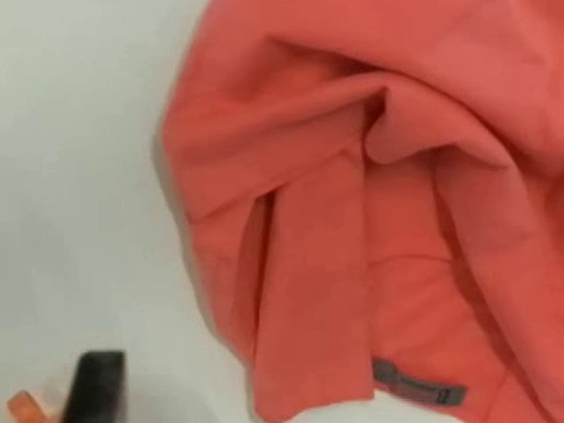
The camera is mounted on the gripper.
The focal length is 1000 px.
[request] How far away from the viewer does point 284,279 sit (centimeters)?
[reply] Approximately 53.9 cm.
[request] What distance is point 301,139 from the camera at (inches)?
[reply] 19.8 in from the camera.
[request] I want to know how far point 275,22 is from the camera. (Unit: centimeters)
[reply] About 47.6 cm from the camera.
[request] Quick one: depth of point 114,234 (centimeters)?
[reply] Depth: 53.8 cm.
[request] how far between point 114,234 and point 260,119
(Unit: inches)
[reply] I get 4.4 in.
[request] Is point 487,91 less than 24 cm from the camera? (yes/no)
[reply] no
